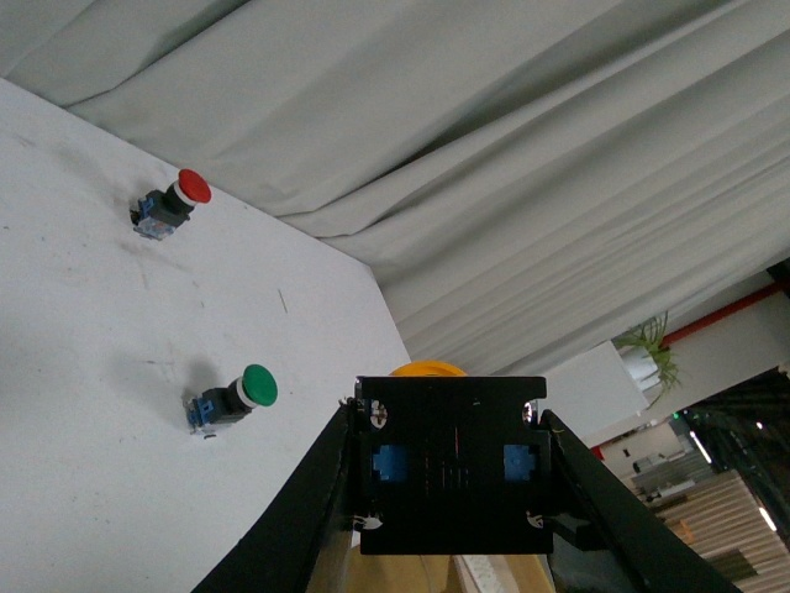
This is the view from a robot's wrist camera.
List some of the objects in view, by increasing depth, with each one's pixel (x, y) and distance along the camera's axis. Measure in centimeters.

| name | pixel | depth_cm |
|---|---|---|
| green push button | [258, 383] | 40.6 |
| gray curtain | [526, 184] | 90.2 |

